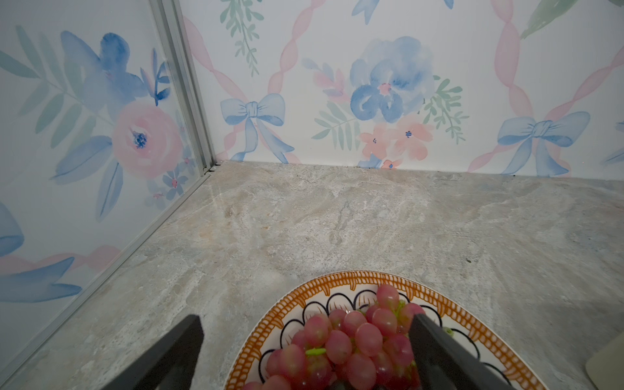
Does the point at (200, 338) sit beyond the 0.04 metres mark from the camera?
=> Yep
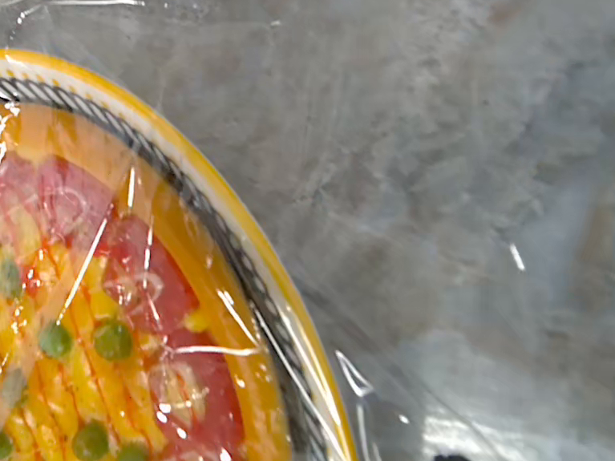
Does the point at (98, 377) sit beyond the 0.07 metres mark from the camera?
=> Yep
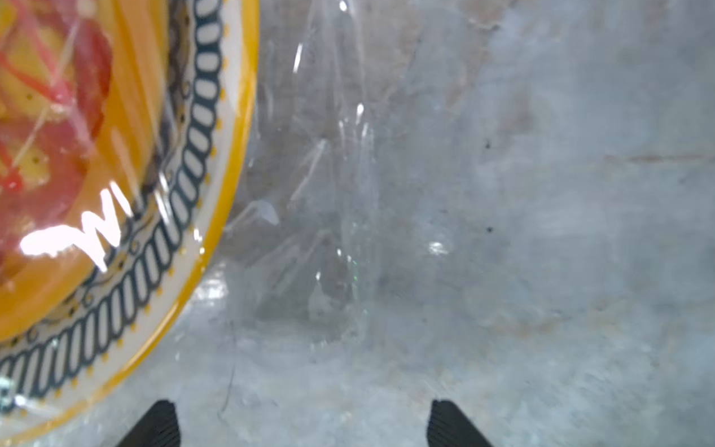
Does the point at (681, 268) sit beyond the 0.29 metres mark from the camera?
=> Nope
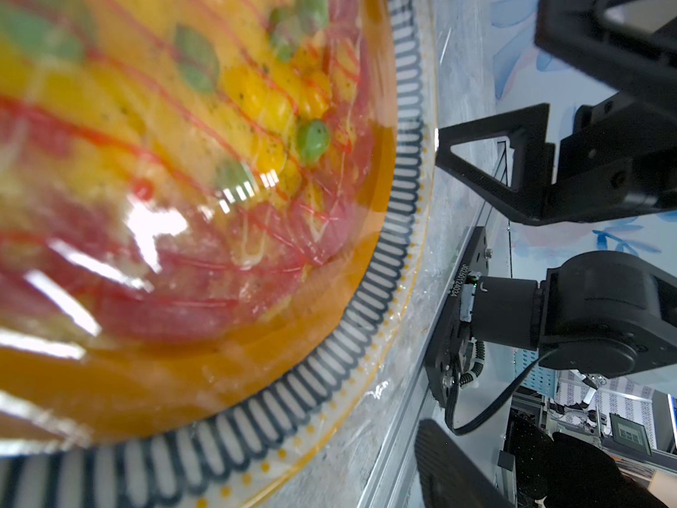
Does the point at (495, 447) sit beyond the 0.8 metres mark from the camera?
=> Nope
